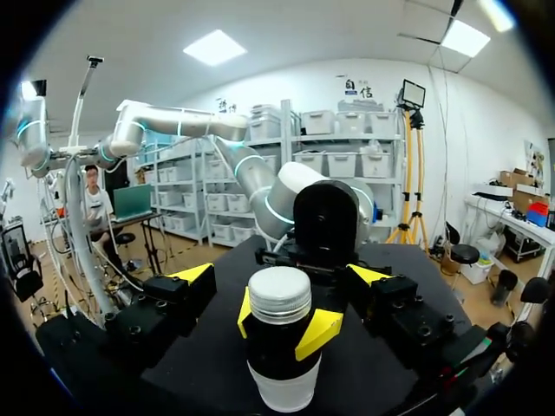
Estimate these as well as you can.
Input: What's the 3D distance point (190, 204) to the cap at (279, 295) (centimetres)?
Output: Best guess: 269.2 centimetres.
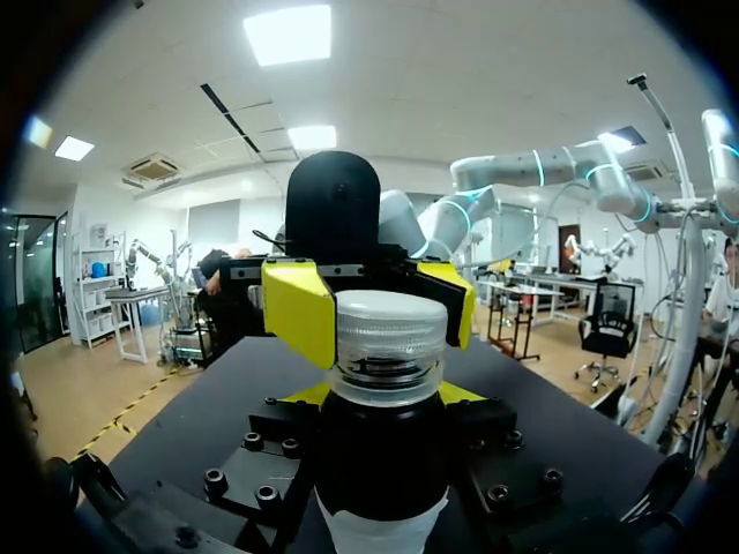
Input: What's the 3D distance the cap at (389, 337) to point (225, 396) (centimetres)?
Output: Best guess: 40.9 centimetres.
